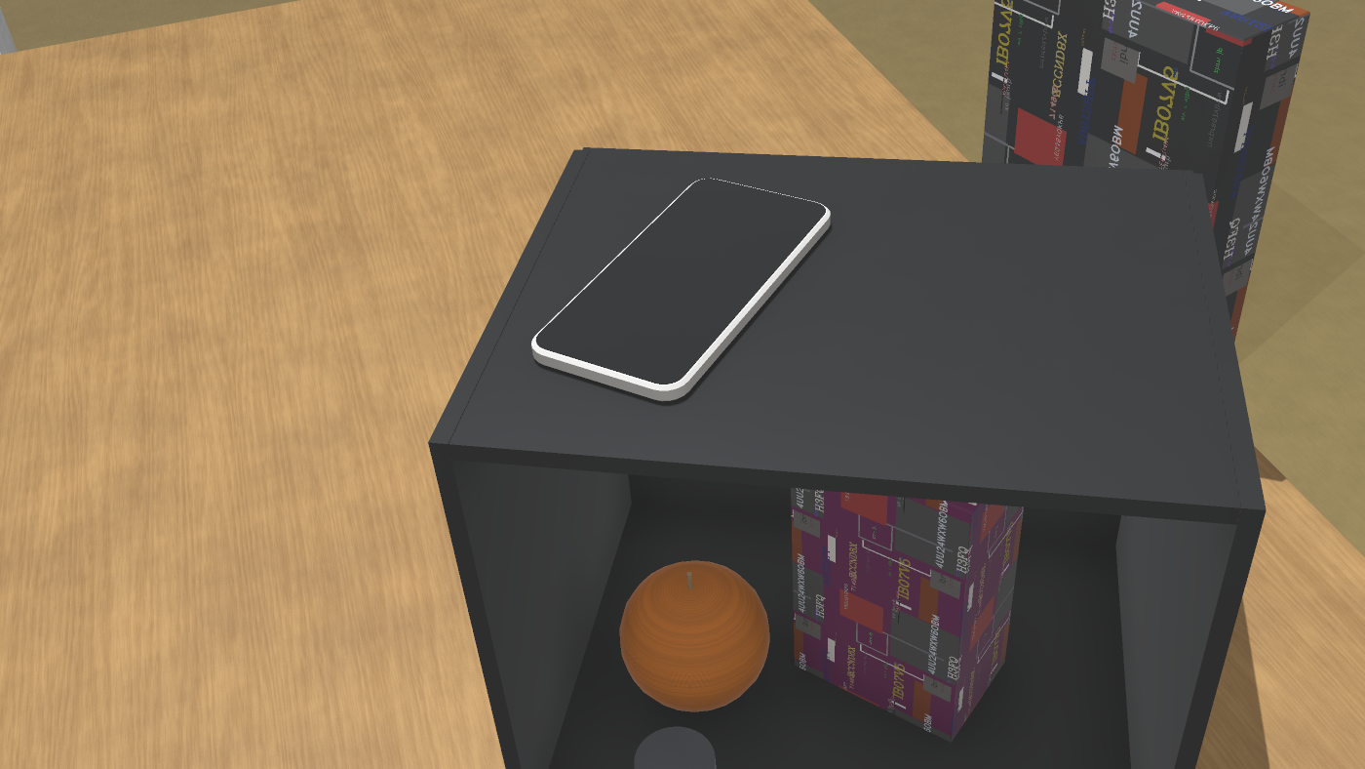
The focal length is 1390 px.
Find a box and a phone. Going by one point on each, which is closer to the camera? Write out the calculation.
Box: at (904, 599), depth ≈ 66.0 cm
Phone: at (682, 289), depth ≈ 58.5 cm
Compare the depths: 58.5 < 66.0
Closer: phone
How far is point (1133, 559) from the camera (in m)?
0.725
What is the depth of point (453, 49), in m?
1.399
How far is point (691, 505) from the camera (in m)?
0.844
